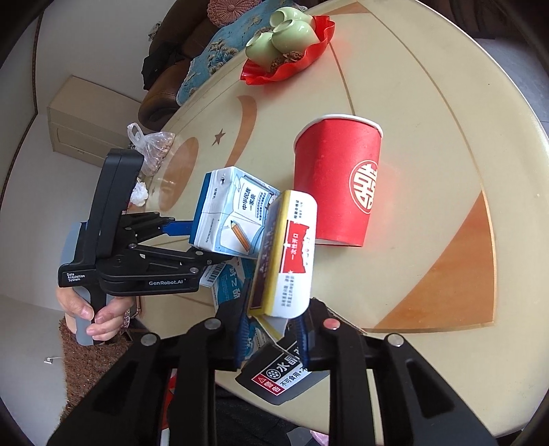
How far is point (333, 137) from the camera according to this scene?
0.126m

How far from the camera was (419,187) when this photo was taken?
13.2 cm

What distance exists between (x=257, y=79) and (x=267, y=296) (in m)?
0.311

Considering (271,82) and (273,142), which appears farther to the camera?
(271,82)

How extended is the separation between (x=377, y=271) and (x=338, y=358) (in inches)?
4.06

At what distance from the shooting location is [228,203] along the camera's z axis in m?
0.146

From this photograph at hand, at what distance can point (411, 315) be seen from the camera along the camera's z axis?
0.118m

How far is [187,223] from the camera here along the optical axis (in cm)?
24.2

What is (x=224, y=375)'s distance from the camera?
0.224 meters

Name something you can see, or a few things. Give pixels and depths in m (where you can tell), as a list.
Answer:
- red paper cup (338, 178): 0.123 m
- black packet (278, 371): 0.136 m
- desk (446, 103)
- red tray (292, 65): 0.221 m
- yellow-and-white box (287, 254): 0.094 m

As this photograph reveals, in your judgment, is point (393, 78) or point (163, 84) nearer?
point (393, 78)

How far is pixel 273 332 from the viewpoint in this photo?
94 mm

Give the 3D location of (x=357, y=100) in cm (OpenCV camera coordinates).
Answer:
(9.2, -14.3, 18.3)

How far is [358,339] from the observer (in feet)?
0.222

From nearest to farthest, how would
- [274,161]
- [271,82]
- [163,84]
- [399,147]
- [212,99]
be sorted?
1. [399,147]
2. [274,161]
3. [271,82]
4. [212,99]
5. [163,84]

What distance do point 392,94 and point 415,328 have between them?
21.4 centimetres

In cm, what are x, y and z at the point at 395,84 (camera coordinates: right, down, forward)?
(13.1, -15.5, 15.3)

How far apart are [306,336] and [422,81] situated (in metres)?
0.248
